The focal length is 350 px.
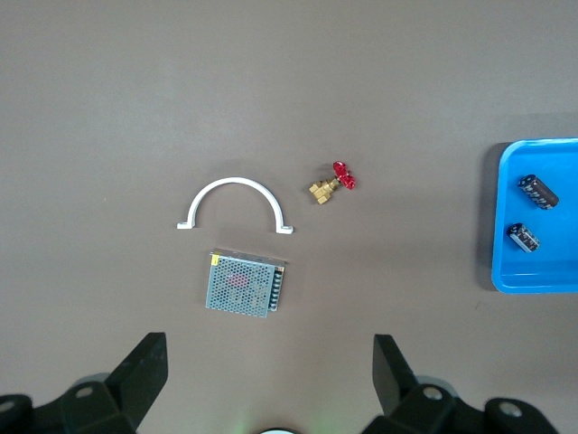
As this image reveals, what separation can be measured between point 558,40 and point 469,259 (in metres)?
0.383

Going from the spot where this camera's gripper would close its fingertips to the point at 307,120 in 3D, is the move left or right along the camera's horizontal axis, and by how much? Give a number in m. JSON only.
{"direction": "right", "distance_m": 0.037}

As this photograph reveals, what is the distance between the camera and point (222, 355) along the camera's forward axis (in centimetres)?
67.1

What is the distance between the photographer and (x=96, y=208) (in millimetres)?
623

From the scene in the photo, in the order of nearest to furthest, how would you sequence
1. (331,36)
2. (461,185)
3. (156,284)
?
(331,36)
(461,185)
(156,284)

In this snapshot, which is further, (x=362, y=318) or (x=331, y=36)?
(x=362, y=318)

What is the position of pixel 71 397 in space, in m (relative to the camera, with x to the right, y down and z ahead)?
(-0.065, 0.052, 0.102)

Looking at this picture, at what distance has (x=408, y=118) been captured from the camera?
23.03 inches

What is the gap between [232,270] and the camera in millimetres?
605

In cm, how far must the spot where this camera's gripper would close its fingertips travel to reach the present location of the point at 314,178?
46.5

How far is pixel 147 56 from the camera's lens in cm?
57.4

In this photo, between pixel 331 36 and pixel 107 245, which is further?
pixel 107 245

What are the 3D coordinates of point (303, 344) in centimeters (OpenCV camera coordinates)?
(2.3, 23.3, 66.3)

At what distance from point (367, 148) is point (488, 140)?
20.5 cm

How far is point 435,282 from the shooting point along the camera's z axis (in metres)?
0.636

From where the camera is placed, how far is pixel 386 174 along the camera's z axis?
60.3 centimetres

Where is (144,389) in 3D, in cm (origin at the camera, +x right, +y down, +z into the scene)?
(-5.4, 6.2, 12.9)

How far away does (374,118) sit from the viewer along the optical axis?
58.6 cm

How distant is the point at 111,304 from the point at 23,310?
170 millimetres

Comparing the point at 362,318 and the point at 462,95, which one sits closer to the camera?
the point at 462,95

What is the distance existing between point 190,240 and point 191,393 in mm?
310

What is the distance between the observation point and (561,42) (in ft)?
1.836

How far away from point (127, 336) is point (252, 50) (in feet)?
1.866

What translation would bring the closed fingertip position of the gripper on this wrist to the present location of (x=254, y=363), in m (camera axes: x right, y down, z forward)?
(-0.062, 0.213, 0.508)

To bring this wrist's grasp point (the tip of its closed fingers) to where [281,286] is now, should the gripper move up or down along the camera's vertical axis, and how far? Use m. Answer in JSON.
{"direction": "down", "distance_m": 0.057}

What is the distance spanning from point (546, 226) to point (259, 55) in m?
0.577

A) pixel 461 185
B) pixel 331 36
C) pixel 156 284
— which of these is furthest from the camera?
pixel 156 284
